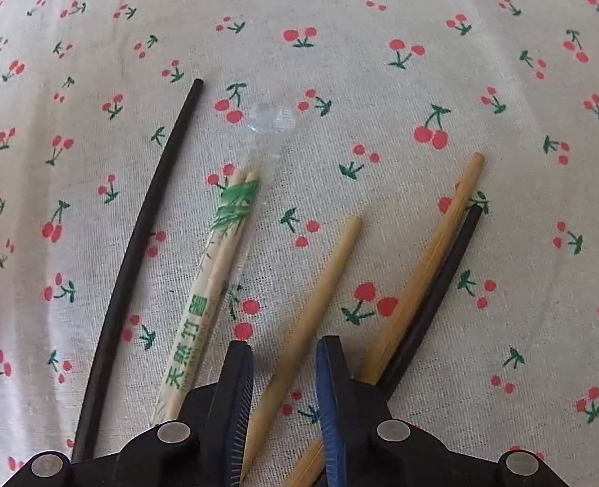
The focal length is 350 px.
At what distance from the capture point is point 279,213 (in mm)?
141

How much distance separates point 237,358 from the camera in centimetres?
11.1

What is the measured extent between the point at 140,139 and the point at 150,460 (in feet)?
0.41

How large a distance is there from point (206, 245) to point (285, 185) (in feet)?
0.11

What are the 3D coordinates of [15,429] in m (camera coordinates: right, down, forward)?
(-0.118, 0.078, 0.132)

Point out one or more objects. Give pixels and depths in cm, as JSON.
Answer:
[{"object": "black chopstick", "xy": [135, 254], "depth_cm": 14.2}, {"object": "loose wooden chopstick", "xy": [320, 295], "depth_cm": 13.2}]

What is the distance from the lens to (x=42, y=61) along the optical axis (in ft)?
0.58

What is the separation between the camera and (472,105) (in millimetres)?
141

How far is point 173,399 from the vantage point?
128 millimetres

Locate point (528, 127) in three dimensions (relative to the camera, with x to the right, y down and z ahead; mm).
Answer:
(86, -43, 136)

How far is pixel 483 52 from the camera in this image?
145mm

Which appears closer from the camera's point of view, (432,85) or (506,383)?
(506,383)

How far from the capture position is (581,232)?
12.4cm

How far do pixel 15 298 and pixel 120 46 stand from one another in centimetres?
12.5

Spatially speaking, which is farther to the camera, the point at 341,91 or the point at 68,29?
the point at 68,29

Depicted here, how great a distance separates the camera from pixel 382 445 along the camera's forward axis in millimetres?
75

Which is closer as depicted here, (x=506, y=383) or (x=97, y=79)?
(x=506, y=383)

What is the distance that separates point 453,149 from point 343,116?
0.135ft
